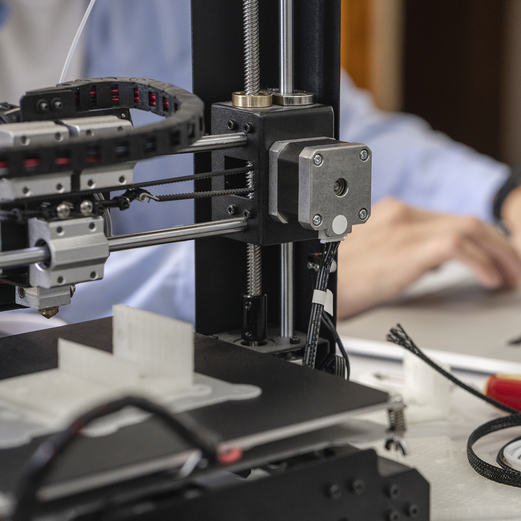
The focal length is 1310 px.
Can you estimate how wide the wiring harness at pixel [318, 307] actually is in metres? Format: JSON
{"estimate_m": 0.006}
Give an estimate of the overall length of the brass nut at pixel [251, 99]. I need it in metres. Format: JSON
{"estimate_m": 0.022}
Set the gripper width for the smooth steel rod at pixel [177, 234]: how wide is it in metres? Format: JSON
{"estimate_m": 0.008}
